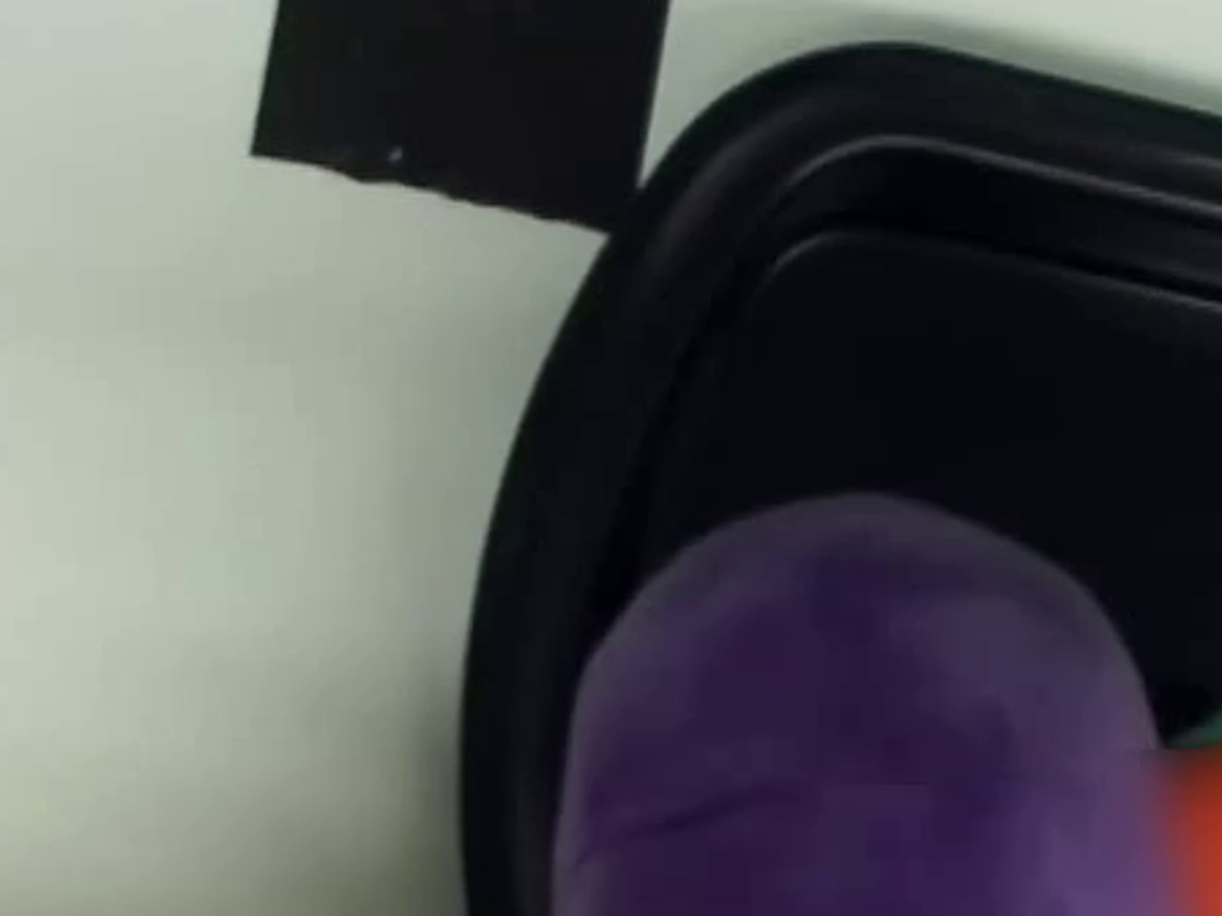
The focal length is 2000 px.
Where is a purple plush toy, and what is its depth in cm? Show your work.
Location: (857, 794)
Opposite edges: (555, 897), (1172, 869)
Size in pixels = sqrt((1172 - 555)**2 + (897 - 869)**2) = 618 px
Actual size ~ 6.4 cm
Depth = focal length * actual size / size in pixels = 2000 * 6.4 / 618 = 20.7 cm
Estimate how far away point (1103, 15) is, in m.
0.28
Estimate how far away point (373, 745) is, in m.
0.27
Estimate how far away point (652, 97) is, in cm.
27.1
